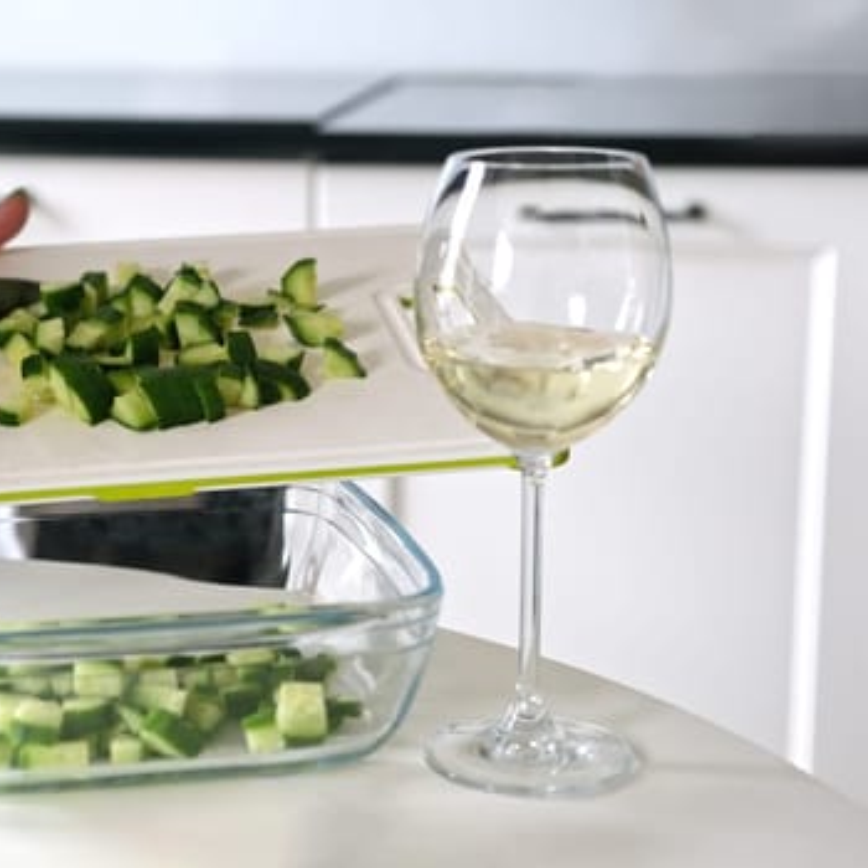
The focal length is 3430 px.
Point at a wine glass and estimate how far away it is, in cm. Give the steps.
Location: (541, 385)
Edges: (531, 792), (546, 147)
Size in pixels = √((546 - 531)² + (792 - 147)²) = 645 px
Real size ≈ 20.6 cm
Depth = focal length × real size / size in pixels = 3430 × 20.6 / 645 = 109.5 cm
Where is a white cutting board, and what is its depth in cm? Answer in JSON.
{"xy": [53, 452], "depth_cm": 124.9}
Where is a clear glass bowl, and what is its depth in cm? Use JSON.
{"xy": [127, 633], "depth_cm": 108.4}
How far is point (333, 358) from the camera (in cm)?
134.2
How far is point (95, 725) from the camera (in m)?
1.112
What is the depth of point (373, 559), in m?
1.169
